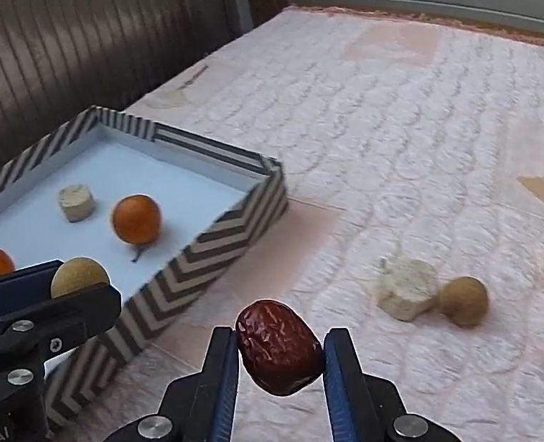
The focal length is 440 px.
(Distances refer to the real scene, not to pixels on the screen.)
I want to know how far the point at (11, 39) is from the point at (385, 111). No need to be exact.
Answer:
0.44m
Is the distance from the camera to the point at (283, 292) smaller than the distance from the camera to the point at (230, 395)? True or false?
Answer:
false
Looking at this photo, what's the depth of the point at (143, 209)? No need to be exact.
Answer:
0.26m
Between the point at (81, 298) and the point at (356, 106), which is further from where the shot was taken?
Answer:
the point at (356, 106)
